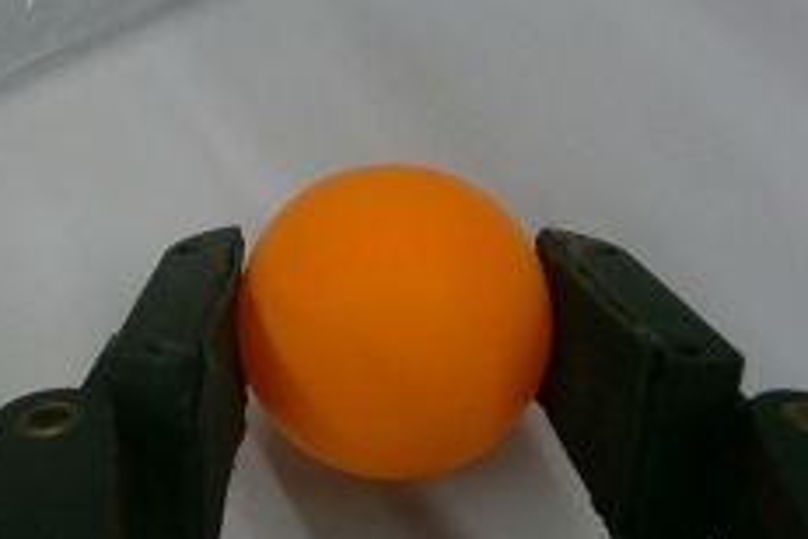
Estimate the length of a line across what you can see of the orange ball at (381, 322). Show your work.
True span ≈ 3.4 cm
Endpoints: (239, 322), (550, 322)
Apparent span = 550 - 239 = 311 px
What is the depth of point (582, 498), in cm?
11.0
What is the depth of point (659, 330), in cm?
6.8
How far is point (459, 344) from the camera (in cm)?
7.3
